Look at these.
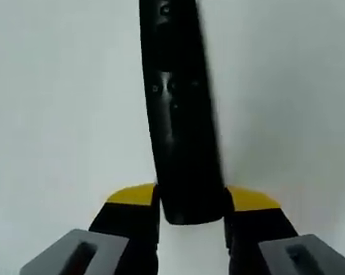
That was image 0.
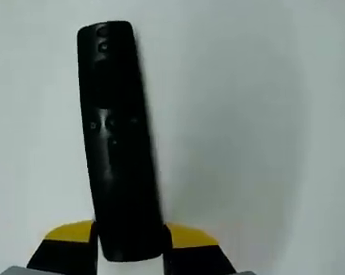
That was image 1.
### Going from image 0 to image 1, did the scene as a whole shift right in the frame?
no

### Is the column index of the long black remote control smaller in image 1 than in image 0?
yes

